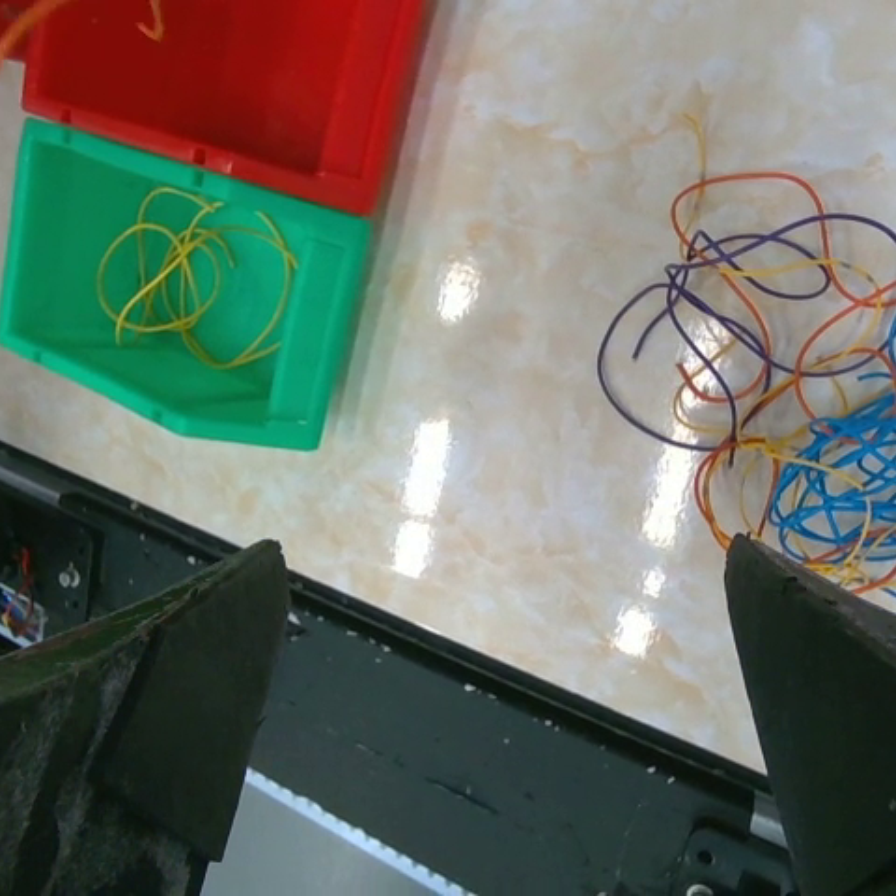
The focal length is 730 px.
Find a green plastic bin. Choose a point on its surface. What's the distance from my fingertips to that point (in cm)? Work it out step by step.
Where the fingertips would meet: pixel (507, 553), depth ~ 14.9 cm
Green plastic bin: pixel (84, 185), depth ~ 38.9 cm
Ahead = object depth - fingertip depth = 38.9 - 14.9 = 24.0 cm
Right of the fingertips ~ -23.4 cm
Down from the fingertips ~ -16.5 cm
Total distance = sqrt(ahead**2 + right**2 + down**2) = sqrt(24.0**2 + (-23.4)**2 + (-16.5)**2) = 37.4 cm
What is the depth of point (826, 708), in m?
0.103
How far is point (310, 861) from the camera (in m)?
0.445
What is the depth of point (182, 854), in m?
0.101
